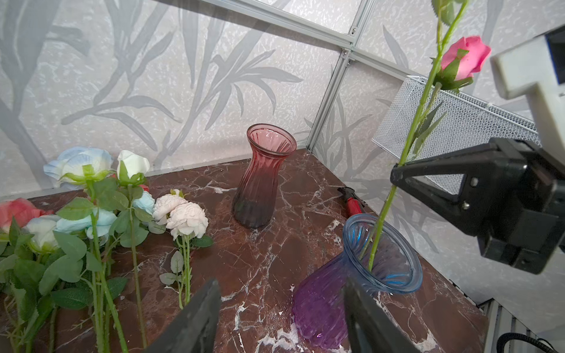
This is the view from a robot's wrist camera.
Input: Sliding the purple vase at 395,276 straight sideways in the image until it meets the red vase at 273,143, which direction would it travel: right or left?
Options: left | right
Output: left
Input: If the box drawn around the red vase at 273,143 is expanded until it covers the purple vase at 395,276 too, which vertical edge of the box stays where it was, the right or left one?
Options: right | left
Output: left
Input: If a flash went off at the camera, which object would its light reach first, the red vase at 273,143 or the purple vase at 395,276?
Options: the red vase | the purple vase
Output: the purple vase
